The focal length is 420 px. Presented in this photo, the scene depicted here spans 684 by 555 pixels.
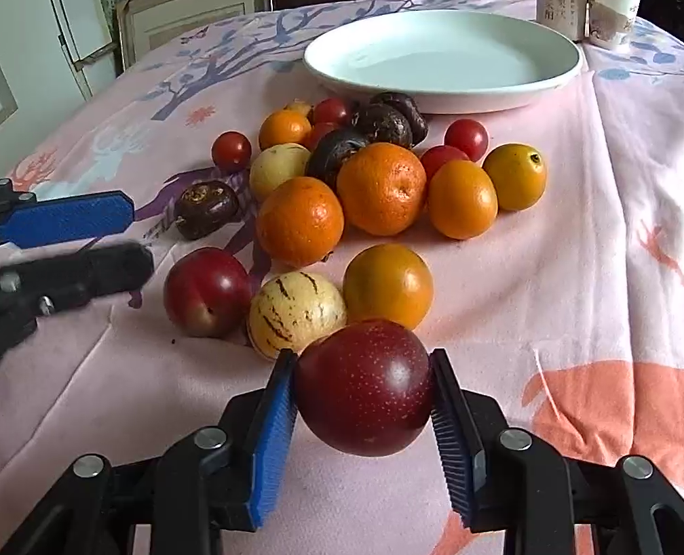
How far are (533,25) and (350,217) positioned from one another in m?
0.343

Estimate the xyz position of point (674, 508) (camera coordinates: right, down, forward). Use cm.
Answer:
(6.0, 4.4, 5.0)

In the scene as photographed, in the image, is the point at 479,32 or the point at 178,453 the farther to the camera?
the point at 479,32

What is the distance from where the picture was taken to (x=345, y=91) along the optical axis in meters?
0.294

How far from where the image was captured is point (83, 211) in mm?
143

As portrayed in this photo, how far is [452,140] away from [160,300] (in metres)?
0.198

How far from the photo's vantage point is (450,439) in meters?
0.088

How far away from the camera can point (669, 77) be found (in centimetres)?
29.8

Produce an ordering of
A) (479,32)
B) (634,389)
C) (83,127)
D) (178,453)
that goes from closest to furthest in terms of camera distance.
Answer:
(178,453) → (634,389) → (479,32) → (83,127)

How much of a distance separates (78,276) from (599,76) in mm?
439

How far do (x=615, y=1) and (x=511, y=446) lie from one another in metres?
0.504

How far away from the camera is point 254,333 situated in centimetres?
16.3

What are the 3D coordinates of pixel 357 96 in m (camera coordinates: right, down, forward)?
(0.011, -0.134, 0.290)

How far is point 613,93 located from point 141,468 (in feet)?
1.365

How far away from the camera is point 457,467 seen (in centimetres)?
8.0

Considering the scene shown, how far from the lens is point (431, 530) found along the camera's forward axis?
0.119 m

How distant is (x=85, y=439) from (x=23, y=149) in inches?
54.77

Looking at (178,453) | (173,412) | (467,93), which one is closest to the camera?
(178,453)

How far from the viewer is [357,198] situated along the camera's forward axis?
199 mm

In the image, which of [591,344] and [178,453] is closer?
[178,453]

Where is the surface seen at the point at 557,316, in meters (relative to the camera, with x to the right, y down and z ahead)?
(0.094, 0.018, 0.166)

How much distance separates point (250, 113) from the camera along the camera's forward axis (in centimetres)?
35.2

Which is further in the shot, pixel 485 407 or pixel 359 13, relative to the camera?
pixel 359 13
